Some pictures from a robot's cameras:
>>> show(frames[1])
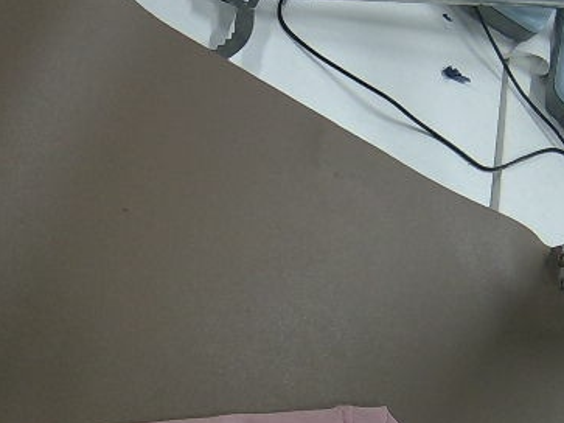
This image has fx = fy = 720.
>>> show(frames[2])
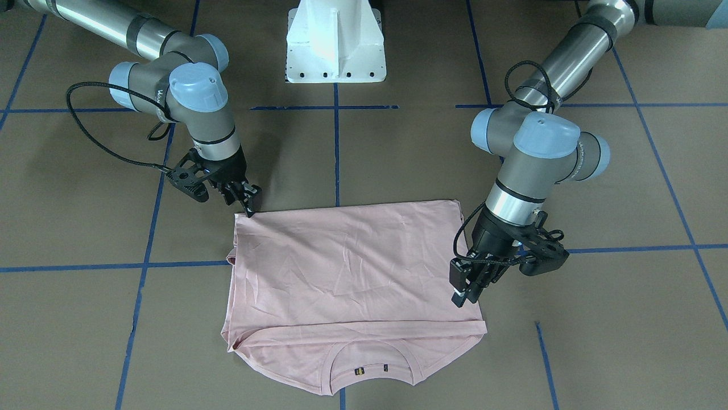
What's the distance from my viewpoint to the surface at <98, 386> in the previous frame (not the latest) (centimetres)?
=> 27.4 cm
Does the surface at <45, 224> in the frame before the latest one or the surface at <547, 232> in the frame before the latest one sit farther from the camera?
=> the surface at <547, 232> in the frame before the latest one
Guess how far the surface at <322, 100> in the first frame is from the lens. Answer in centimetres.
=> 58.6 cm
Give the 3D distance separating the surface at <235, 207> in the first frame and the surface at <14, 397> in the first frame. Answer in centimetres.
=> 13.8 cm
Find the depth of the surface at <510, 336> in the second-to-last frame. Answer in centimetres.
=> 39.8 cm
